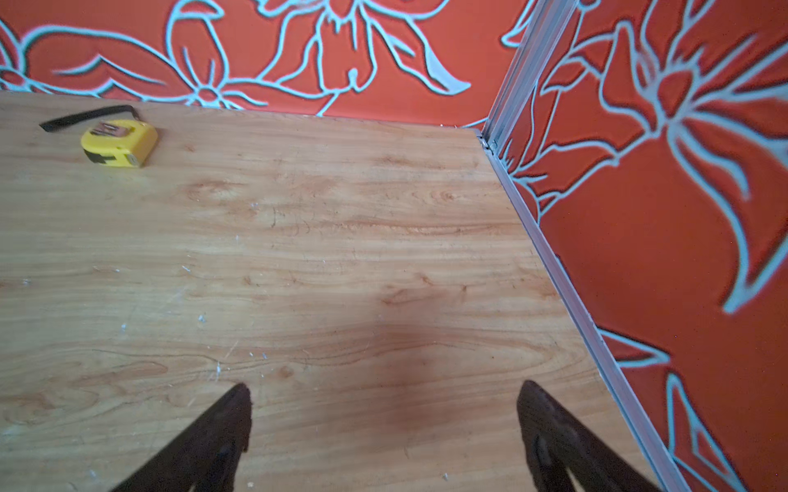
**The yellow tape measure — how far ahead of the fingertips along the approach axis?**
23.3cm

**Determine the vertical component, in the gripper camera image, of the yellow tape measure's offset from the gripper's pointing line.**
Up by 4.4cm

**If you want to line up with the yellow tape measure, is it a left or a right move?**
Left

